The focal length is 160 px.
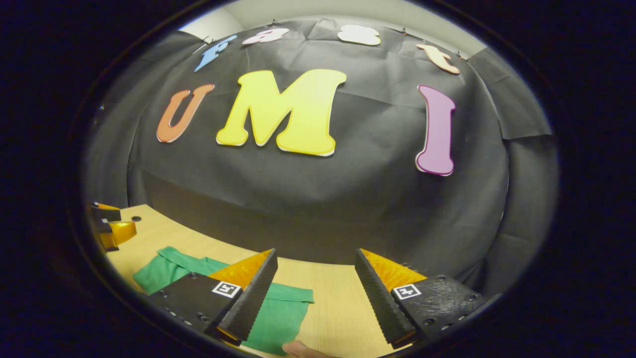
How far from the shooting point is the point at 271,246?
42.6 centimetres

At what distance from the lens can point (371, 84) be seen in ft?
1.254

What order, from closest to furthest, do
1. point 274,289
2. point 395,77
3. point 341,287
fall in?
point 274,289, point 341,287, point 395,77

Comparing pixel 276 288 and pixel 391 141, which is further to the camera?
pixel 391 141

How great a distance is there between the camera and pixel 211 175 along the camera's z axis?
0.393 meters

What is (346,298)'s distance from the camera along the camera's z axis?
0.291 m

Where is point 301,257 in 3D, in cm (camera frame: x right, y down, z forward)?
(-5.4, 25.7, 43.6)

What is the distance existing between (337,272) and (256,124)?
1.817ft

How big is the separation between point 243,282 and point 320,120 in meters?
0.411

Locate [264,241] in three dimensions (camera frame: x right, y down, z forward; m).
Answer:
(-0.163, 0.197, 0.423)

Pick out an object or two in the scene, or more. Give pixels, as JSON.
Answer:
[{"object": "shirt", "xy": [278, 313]}]

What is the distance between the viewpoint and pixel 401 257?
1.423 feet

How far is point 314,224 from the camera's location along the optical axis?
406mm

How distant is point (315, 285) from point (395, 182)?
0.373 meters

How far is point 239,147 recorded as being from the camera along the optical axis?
0.398 meters

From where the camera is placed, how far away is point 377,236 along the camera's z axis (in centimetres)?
41.1

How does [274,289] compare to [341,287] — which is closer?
[274,289]

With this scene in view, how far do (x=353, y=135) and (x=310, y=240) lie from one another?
34.1 centimetres
